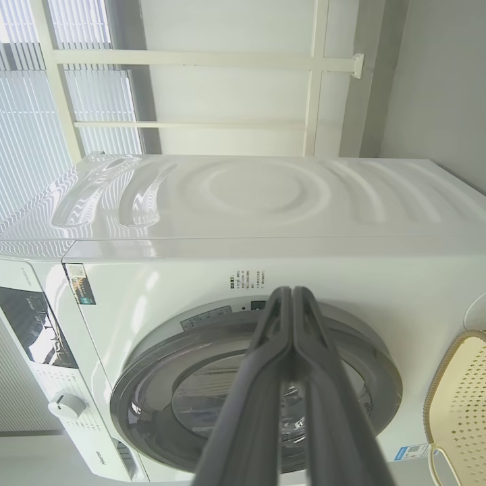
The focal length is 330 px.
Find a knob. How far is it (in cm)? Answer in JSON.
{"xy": [65, 406], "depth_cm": 59.9}
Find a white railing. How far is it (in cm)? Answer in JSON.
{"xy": [314, 63], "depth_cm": 115.7}
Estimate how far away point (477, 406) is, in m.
0.647
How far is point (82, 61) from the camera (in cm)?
110.2
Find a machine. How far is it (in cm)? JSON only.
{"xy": [131, 268], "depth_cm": 42.6}
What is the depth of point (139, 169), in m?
0.698
